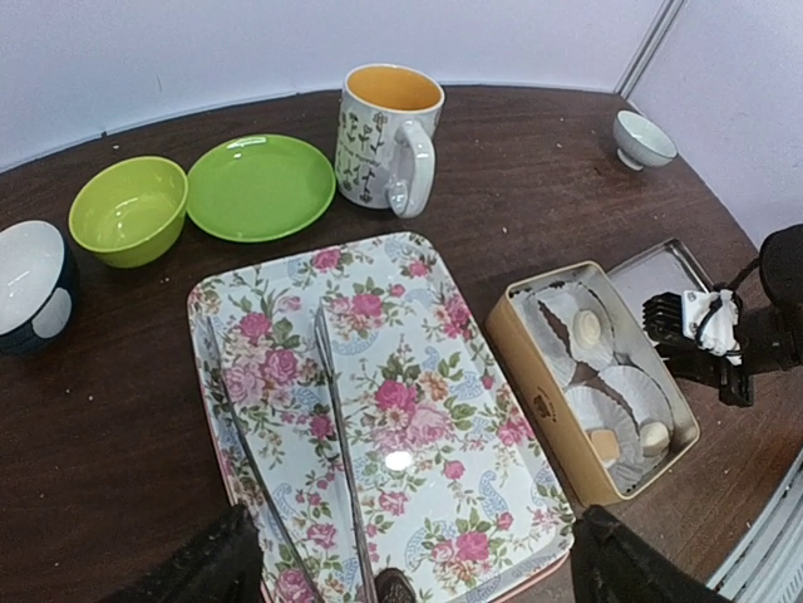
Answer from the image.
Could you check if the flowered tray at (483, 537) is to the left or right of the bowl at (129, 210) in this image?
Right.

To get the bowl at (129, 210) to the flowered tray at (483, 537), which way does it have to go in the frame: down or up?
Down.

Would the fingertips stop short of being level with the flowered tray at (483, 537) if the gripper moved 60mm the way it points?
Yes.

